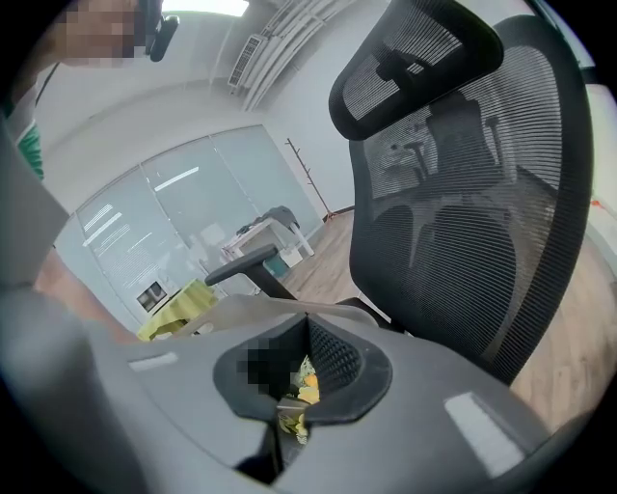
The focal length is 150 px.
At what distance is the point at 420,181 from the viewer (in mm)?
215

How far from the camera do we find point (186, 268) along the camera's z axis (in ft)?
4.732

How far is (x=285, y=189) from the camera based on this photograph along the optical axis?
248.8 centimetres

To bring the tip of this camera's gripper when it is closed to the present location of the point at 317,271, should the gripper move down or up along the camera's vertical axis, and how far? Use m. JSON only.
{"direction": "down", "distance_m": 0.271}

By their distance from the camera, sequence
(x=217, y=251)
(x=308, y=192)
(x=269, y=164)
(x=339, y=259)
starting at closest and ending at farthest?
(x=339, y=259) < (x=217, y=251) < (x=269, y=164) < (x=308, y=192)

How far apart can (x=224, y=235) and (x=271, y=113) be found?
2491mm

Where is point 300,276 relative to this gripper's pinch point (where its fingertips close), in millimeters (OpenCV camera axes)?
(-102, 354, 1577)

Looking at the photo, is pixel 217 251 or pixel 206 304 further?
pixel 217 251

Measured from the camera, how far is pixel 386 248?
0.307 meters

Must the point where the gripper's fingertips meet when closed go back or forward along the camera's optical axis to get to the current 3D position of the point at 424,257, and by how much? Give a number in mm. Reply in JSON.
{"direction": "forward", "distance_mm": 117}

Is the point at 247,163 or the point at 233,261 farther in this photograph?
the point at 247,163

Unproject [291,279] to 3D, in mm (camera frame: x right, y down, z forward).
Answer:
(-218, 456, 1733)

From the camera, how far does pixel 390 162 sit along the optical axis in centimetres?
26.2

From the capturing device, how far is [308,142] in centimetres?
228.2

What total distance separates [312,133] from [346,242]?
1.932 m

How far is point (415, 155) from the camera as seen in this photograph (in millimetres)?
209

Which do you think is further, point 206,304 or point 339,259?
point 339,259

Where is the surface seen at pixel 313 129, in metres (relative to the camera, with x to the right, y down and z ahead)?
(0.071, -1.883, 2.095)

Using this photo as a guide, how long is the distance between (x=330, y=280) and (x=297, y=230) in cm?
79.2

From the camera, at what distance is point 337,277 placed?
130.1cm

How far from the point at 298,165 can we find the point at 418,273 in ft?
9.212

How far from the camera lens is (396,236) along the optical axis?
0.920 ft

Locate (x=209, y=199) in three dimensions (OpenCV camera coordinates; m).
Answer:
(-1.340, -0.573, 1.693)

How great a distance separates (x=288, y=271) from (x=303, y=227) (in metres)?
0.986

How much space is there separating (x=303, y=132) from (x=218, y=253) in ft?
7.822

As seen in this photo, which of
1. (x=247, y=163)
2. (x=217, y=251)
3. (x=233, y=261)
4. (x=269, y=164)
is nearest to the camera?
(x=233, y=261)

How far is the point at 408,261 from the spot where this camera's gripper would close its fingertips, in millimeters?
253
